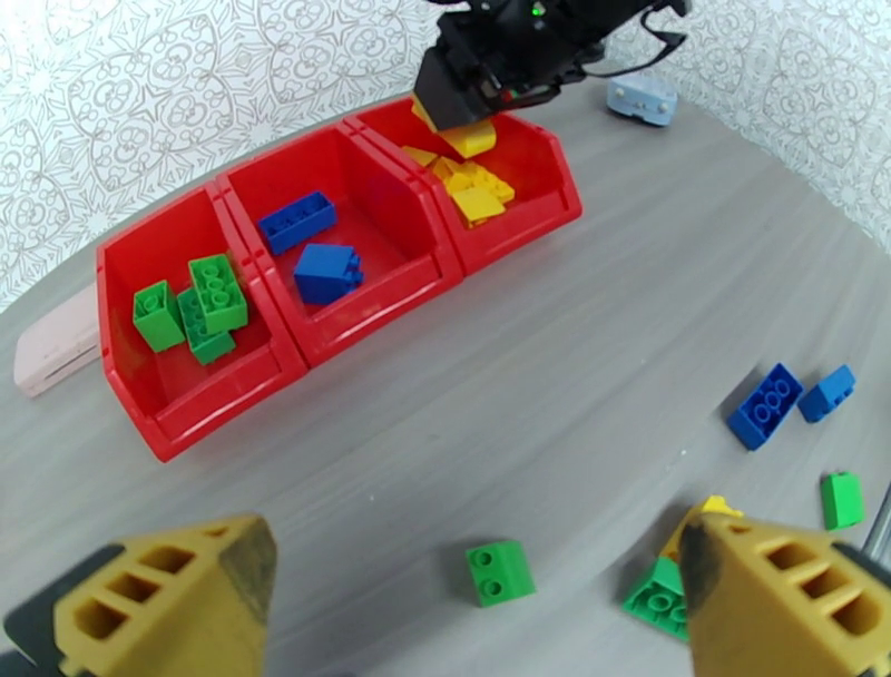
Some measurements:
To center the yellow brick at pixel x=478, y=203 on the gripper's axis, what sideways and vertical motion is required in meters? A rough figure will do.
=> Right by 0.01 m / up by 0.01 m
What's the camera's distance to the yellow lego at pixel x=718, y=501?
A. 0.22 m B. 0.06 m C. 0.43 m D. 0.11 m
=> A
which way to nudge the arm for the blue brick at pixel x=769, y=405, left or right
A. right B. left
=> A
Along the direction of approach, how far does the small green brick at pixel x=156, y=311 lie ahead of the tips?
A. 0.11 m B. 0.20 m
=> B
